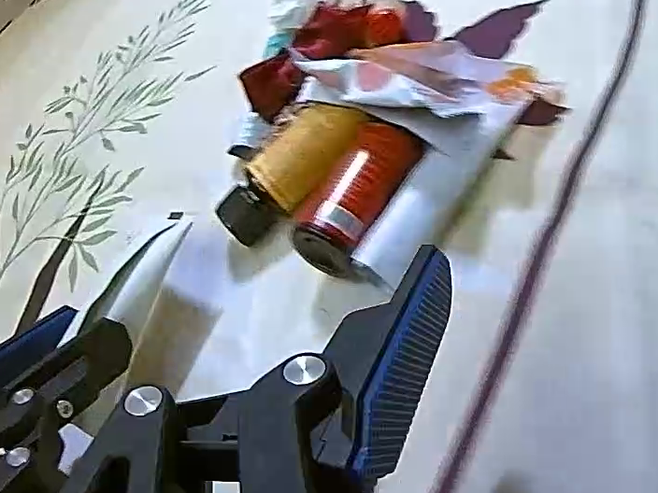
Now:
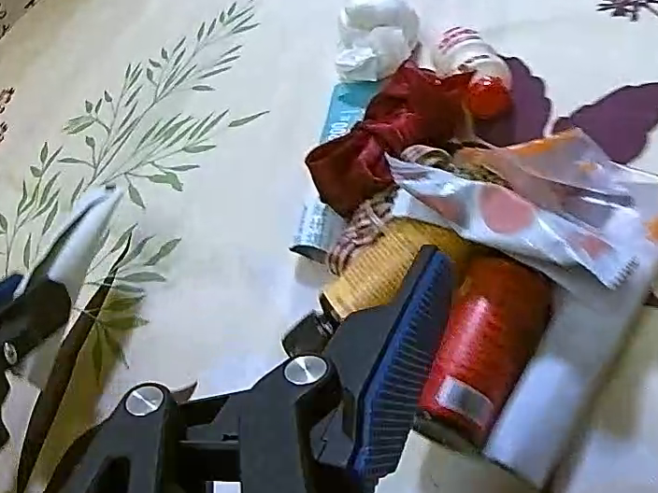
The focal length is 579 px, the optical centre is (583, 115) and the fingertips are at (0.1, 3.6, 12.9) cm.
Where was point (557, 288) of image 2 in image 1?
[424, 144]
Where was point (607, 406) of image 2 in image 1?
[460, 232]
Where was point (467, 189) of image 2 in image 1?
[347, 65]
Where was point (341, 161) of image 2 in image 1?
[266, 74]
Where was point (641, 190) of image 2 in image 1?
[491, 68]
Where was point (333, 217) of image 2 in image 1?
[261, 124]
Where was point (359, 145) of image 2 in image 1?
[280, 62]
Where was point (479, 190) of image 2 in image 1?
[356, 65]
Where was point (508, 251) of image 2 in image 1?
[375, 107]
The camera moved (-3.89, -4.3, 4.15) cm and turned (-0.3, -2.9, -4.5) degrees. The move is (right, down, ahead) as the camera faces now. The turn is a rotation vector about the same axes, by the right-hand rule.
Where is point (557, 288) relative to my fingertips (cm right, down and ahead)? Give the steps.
Same point in image 1: (424, 144)
Lens distortion: small
Corrected for the turn = (424, 144) rotated by (0.3, 2.9, 4.5) degrees = (453, 129)
Disparity in y = 129 − 288 = -159 px
Pixels from centre = 129 − 115 = 14 px
Depth = (focal length × move down − pixels from centre × move ahead) ÷ disparity = (579 × (-4.3) − 14 × 4.15) ÷ (-159) = (-2489.7 − 58.1) ÷ (-159) = -2547.8 ÷ (-159) = 16.0 cm
Right of the camera = (x − centre x) × depth ÷ focal length = (557 − 583) × 16.0 ÷ 579 = -0.7 cm
Down from the camera = (y − centre y) × depth ÷ focal length = (288 − 115) × 16.0 ÷ 579 = 4.8 cm
Offset = (right, down, depth) − fingertips = (-0.7, 4.8, 16.0) − (0.1, 3.6, 12.9) = (-0.8, 1.2, 3.1) cm
Is that point where the fingertips would close? no
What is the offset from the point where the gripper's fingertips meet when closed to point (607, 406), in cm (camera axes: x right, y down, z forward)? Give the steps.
Same point in image 1: (460, 232)
Lens distortion: too large to triangulate
Estimated depth ≈ 14.0 cm
Right of the camera ≈ 0.6 cm
Down from the camera ≈ 7.8 cm
Offset = (right, down, depth) − fingertips = (0.6, 7.8, 14.0) − (0.1, 3.6, 12.9) = (0.5, 4.2, 1.1) cm
Is that point where the fingertips would close? no
